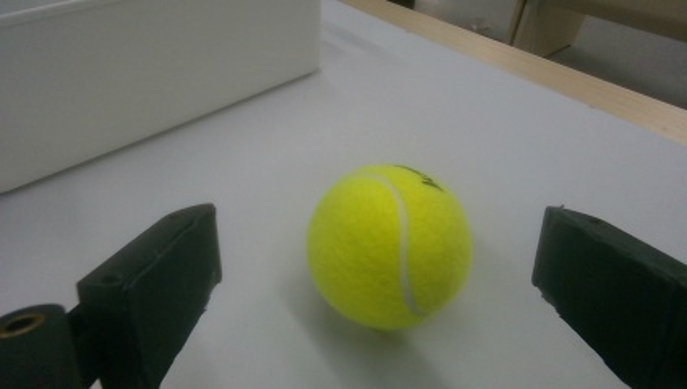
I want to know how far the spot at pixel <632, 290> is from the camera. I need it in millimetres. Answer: 70 mm
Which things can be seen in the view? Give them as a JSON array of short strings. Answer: ["tennis ball", "white box-like container", "white surface", "wooden edge", "two dark gripper fingers"]
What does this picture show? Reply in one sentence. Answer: A yellow-green tennis ball sits on a white surface between two dark gripper fingers, with a white box-like container behind it.
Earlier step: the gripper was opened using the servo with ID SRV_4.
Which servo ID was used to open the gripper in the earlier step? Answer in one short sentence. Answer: The gripper was opened using servo SRV_4.
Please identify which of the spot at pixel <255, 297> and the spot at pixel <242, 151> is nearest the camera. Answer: the spot at pixel <255, 297>
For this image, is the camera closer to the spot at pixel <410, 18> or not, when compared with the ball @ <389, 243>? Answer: nope
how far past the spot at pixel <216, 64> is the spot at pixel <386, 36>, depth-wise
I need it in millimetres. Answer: 125 mm
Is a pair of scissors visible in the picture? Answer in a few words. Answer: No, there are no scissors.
